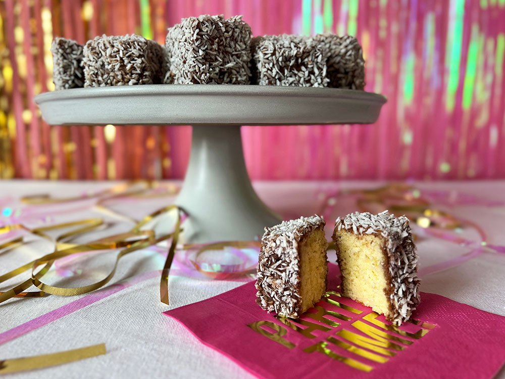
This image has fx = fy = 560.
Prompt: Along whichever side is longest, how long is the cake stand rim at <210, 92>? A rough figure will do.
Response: Approximately 0.27 m

